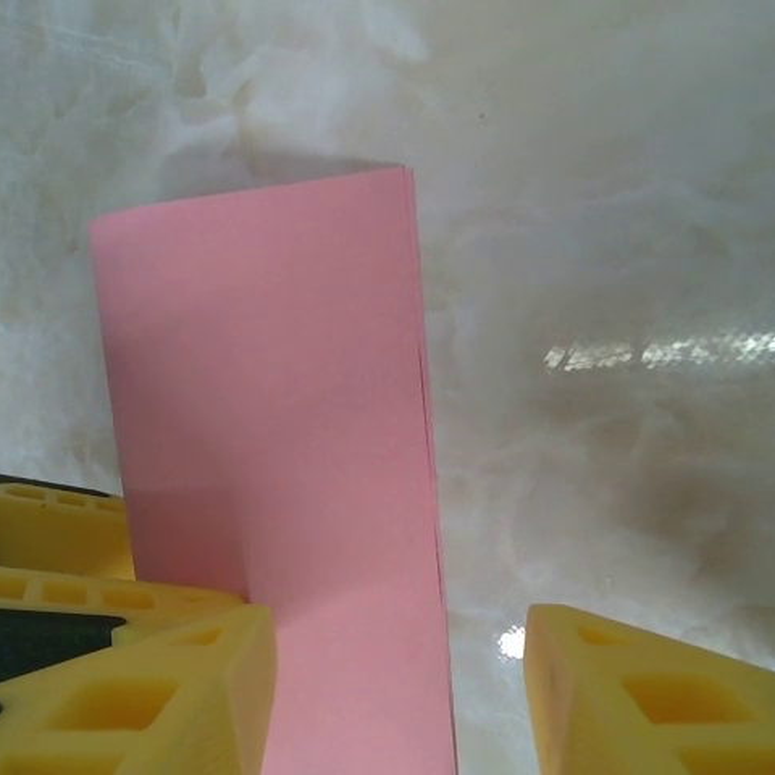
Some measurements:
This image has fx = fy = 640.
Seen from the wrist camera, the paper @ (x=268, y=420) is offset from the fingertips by 1.1 in left.
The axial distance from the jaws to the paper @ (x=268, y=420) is 2.0 in.
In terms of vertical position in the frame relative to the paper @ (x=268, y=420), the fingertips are further down.
